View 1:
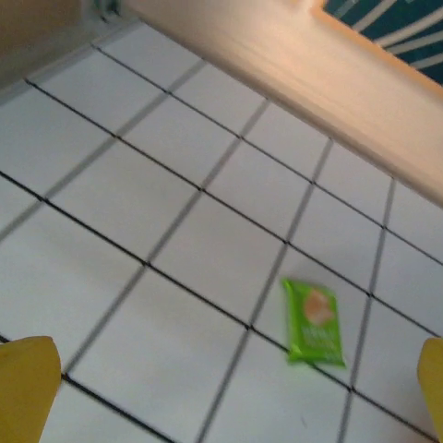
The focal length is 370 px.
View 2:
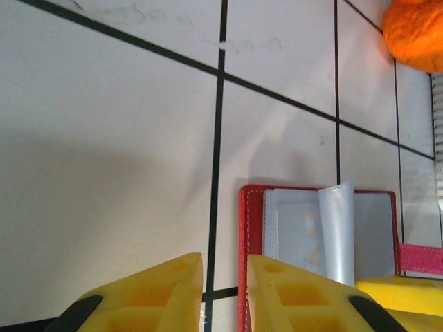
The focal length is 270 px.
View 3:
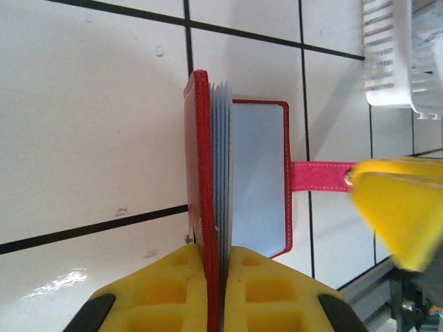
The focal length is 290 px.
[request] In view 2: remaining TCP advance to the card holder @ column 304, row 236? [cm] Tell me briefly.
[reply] Roughly 4 cm ahead of the tips.
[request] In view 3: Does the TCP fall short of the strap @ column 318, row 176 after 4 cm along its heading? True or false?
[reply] true
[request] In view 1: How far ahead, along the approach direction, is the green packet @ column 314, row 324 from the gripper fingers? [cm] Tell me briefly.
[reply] 17 cm from the fingertips.
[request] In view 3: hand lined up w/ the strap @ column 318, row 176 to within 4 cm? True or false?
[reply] false
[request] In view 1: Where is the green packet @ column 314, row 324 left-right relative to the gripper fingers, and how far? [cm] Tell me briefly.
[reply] Roughly 7 cm right for the green packet @ column 314, row 324.
